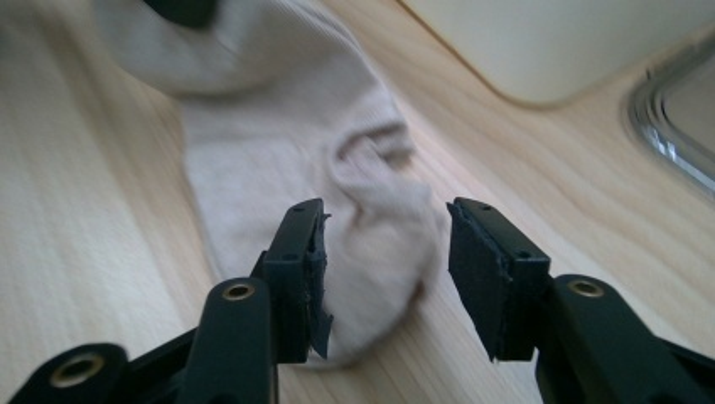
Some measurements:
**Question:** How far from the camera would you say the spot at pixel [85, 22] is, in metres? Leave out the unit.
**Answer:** 0.193

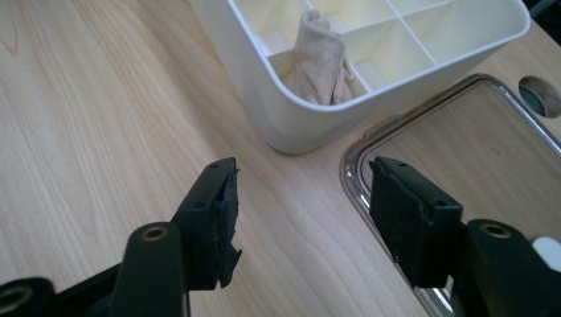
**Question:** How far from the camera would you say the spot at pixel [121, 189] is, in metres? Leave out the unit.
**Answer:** 0.180

